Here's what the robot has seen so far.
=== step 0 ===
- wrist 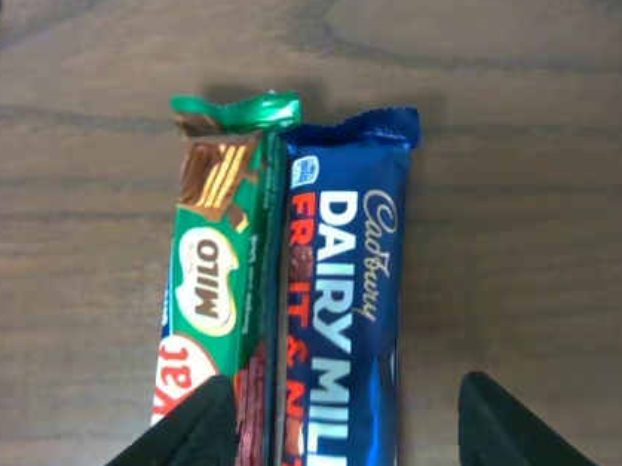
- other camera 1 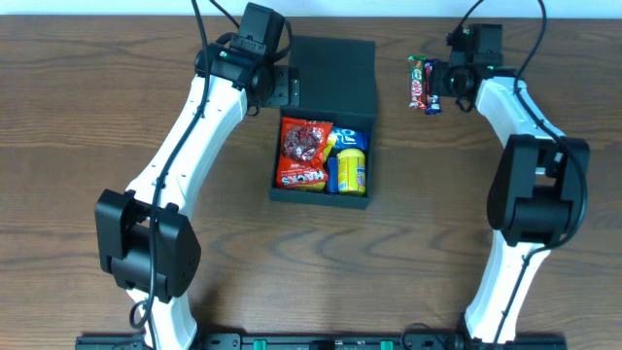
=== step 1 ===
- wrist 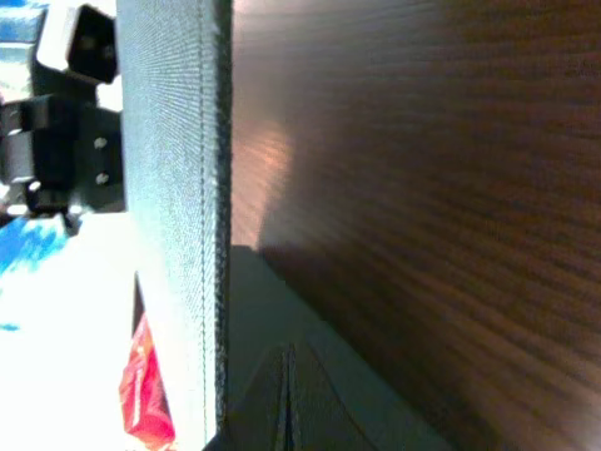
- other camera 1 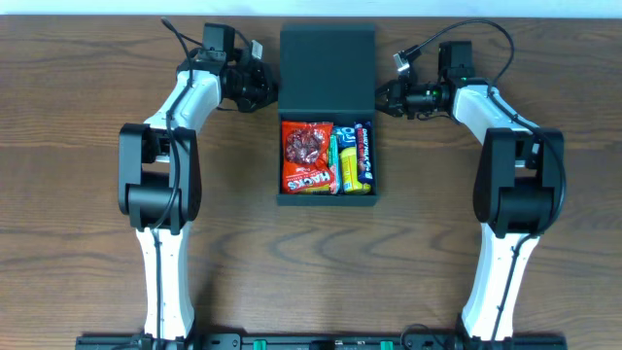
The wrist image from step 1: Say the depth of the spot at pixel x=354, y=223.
around 18.9 cm
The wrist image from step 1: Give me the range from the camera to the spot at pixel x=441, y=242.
around 14.6 cm
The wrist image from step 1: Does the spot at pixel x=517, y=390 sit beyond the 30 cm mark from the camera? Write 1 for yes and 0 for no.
0
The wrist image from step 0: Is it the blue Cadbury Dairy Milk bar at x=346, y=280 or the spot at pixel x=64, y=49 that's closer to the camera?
the blue Cadbury Dairy Milk bar at x=346, y=280
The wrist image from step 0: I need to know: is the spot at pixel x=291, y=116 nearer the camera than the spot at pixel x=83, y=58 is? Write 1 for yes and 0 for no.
1
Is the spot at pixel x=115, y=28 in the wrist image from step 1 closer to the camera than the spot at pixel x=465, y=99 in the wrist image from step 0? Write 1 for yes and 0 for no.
0
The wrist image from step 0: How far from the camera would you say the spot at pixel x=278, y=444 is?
around 12.5 cm
